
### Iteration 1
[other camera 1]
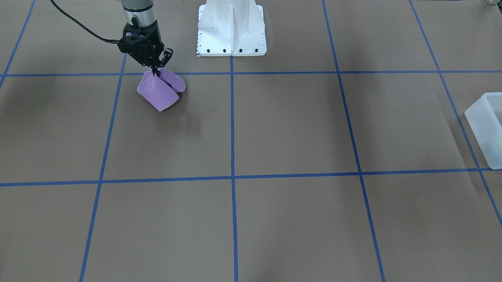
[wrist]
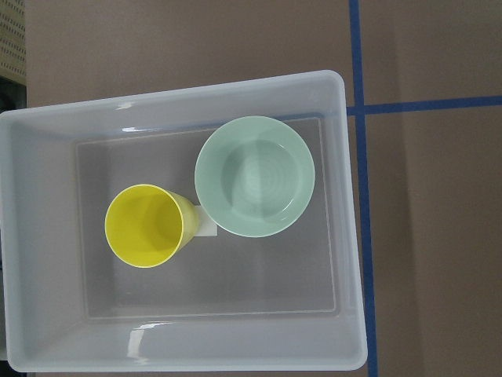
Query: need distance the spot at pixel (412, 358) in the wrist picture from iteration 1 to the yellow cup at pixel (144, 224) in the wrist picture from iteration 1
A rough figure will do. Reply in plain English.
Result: That's roughly 31cm.

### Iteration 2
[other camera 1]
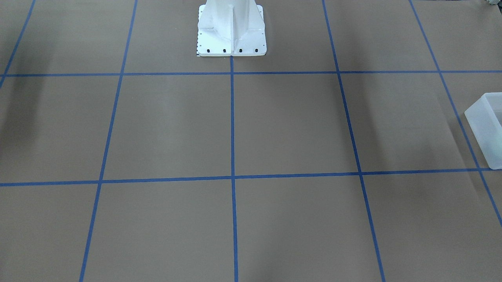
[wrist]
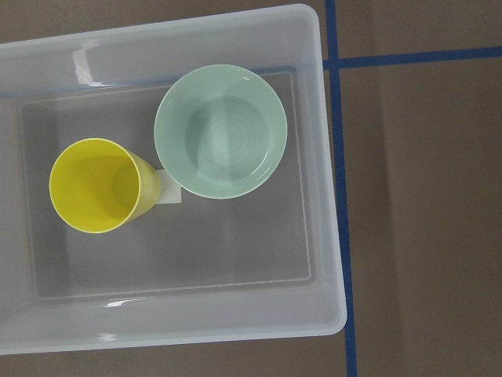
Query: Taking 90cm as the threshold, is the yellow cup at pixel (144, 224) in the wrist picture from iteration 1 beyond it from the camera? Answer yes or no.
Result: no
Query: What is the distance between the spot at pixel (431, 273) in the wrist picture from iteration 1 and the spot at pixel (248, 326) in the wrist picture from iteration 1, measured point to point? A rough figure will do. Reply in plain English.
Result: roughly 20cm
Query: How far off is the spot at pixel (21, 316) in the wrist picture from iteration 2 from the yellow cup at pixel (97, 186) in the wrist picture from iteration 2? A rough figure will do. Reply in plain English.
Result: Straight line: 15cm.
